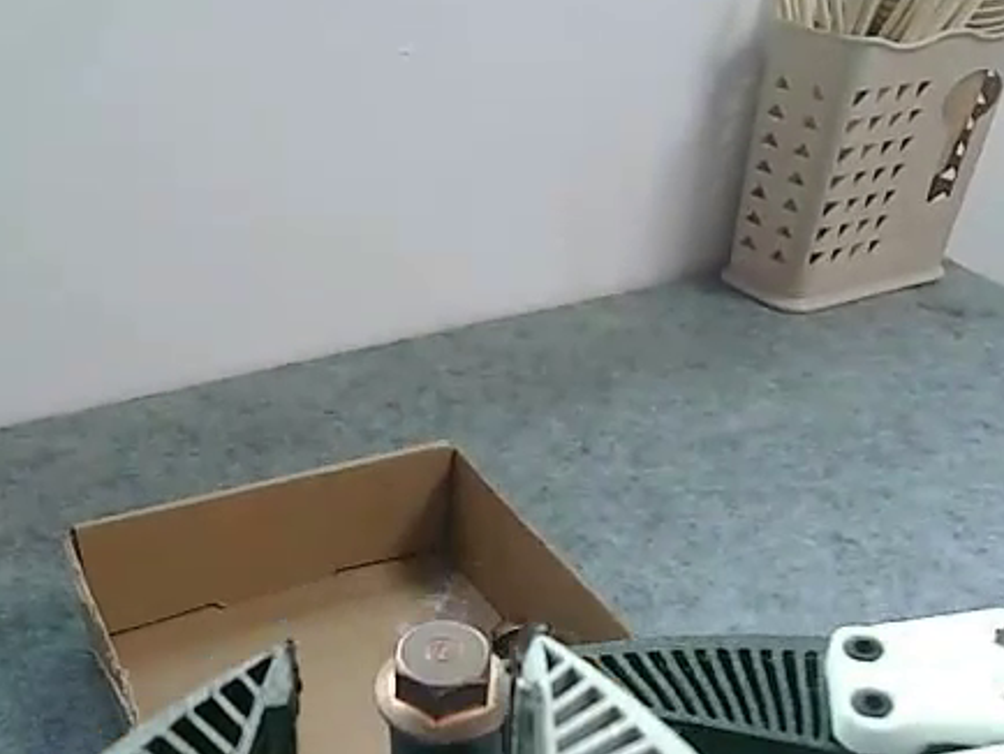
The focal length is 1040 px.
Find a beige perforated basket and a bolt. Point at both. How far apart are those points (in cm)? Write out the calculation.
Beige perforated basket: pixel (873, 128), depth ~ 54.4 cm
Bolt: pixel (440, 655), depth ~ 15.2 cm
Gap across the image ~ 33.6 cm
Depth gap = 54.4 - 15.2 = 39.2 cm
Distance = sqrt(gap across the image**2 + depth gap**2) = sqrt(33.6**2 + 39.2**2) = 51.6 cm
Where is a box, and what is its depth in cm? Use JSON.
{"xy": [327, 558], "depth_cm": 40.8}
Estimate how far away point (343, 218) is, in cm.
52.8
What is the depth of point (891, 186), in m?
0.576
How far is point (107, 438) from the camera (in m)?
0.497
